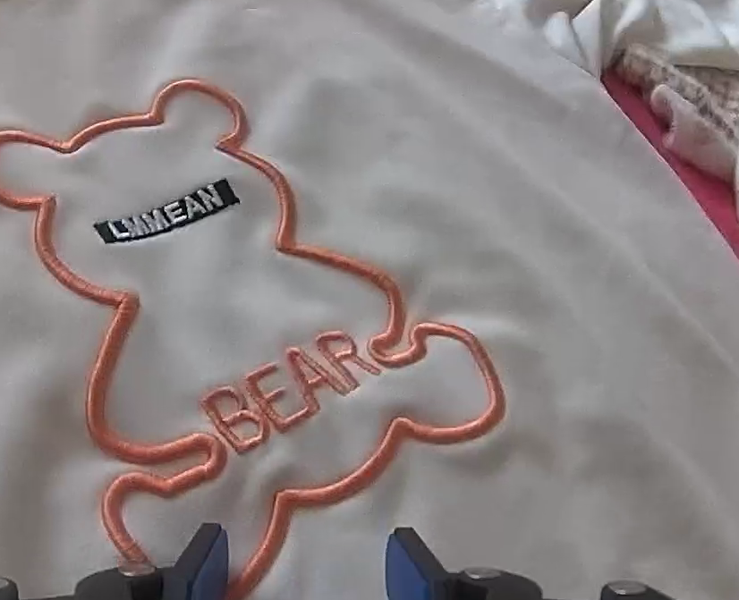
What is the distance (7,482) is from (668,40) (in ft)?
1.641

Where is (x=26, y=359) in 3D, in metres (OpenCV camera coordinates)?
(-0.093, 0.015, 0.165)

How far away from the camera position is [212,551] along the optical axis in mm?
123

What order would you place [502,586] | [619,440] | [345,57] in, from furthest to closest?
[345,57], [619,440], [502,586]

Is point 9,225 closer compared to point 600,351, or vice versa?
point 9,225

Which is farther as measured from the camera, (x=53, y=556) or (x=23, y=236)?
(x=23, y=236)

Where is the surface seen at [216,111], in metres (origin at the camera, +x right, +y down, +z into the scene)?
(-0.057, -0.074, 0.248)

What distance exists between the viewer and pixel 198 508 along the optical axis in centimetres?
16.2

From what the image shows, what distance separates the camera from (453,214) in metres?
0.263

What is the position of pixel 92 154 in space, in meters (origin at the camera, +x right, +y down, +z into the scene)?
(-0.094, -0.053, 0.215)

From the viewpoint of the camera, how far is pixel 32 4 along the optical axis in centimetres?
24.6

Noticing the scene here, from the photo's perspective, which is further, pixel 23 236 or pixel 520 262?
pixel 520 262

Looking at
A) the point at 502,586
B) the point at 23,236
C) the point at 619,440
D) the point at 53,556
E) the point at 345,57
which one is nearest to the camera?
the point at 502,586

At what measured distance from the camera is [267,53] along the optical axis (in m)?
0.280

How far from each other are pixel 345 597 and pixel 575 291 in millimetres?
157

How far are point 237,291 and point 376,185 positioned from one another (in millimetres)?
78

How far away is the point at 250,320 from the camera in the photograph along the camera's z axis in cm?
20.1

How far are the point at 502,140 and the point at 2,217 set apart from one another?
21.7cm

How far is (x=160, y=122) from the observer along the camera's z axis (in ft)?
0.771

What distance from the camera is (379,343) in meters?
0.213

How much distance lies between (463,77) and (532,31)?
3.79 inches

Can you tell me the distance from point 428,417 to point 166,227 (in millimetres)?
103

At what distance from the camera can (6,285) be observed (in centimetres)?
17.5
